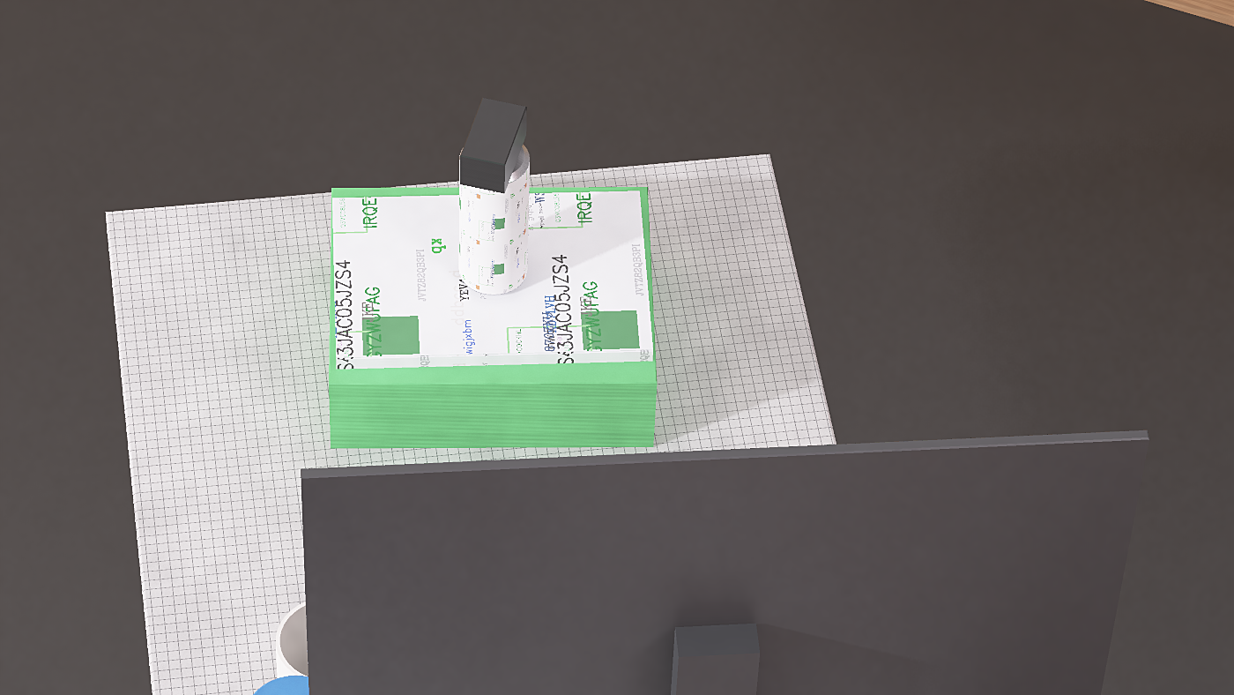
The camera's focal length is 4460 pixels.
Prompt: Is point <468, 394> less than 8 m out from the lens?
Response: Yes.

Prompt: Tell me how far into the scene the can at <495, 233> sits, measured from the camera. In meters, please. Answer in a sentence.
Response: It's roughly 3.39 m from the lens.

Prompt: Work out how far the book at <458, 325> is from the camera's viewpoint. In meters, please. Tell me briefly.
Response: 3.43 m or so.

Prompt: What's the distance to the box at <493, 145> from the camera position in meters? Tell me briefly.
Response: About 3.32 m from the camera.

